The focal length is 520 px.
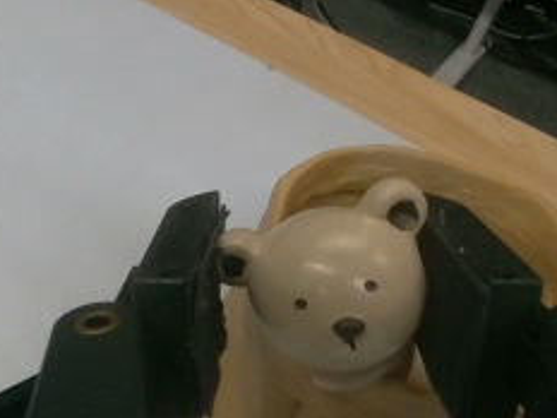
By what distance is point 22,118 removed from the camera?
223 millimetres

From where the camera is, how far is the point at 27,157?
210mm

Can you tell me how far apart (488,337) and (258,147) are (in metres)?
0.179

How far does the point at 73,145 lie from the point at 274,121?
0.306 ft

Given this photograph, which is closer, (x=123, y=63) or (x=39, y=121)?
(x=39, y=121)

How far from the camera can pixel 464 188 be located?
11.5cm

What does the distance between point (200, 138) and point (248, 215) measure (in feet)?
0.158

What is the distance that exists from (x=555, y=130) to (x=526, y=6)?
67.7 centimetres

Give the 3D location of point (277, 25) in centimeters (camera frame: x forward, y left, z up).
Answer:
(35.2, 0.1, 12.4)

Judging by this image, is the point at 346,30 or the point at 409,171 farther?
the point at 346,30

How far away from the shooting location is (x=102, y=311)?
0.071 metres

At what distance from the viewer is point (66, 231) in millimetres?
191

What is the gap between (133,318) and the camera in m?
0.069

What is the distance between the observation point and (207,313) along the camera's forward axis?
0.254 ft

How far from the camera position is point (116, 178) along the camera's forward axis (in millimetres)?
212

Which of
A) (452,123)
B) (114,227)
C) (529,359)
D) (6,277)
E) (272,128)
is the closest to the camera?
(529,359)

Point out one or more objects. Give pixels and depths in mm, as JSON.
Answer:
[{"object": "bear-headed pot", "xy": [342, 291], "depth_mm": 68}]

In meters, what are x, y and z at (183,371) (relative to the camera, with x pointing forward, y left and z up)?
(0.072, 0.013, -0.023)
